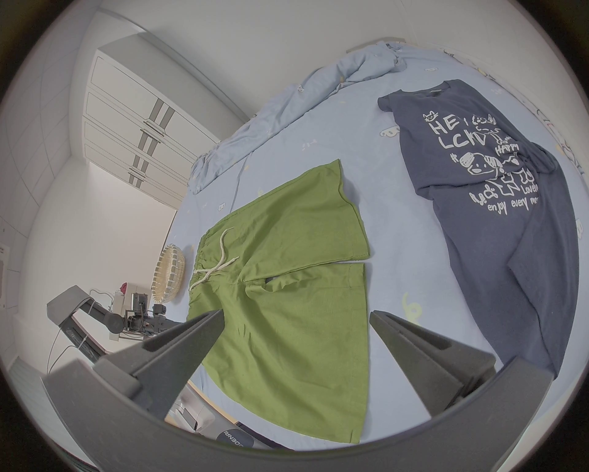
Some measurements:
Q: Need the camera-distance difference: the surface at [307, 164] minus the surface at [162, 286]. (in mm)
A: roughly -212 mm
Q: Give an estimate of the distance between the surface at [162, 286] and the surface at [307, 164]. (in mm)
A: roughly 811 mm
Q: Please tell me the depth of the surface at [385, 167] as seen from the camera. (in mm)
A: roughly 254 mm
